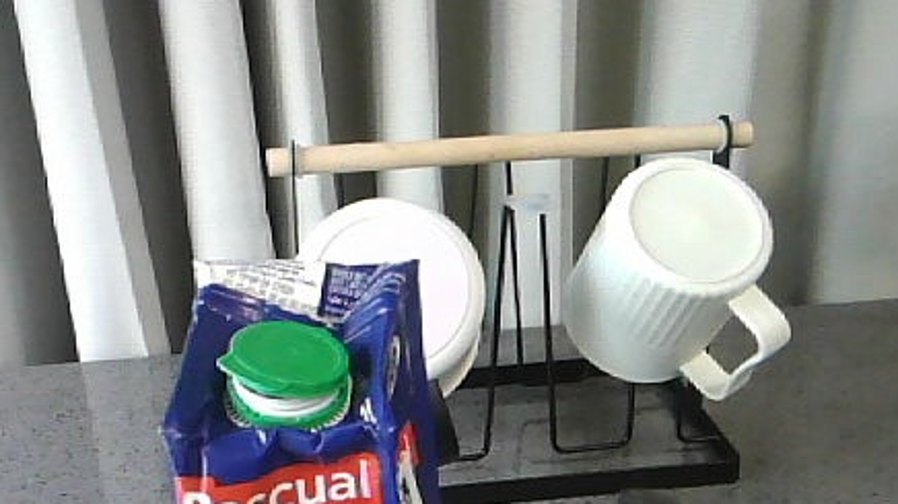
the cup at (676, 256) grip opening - 9.8 cm
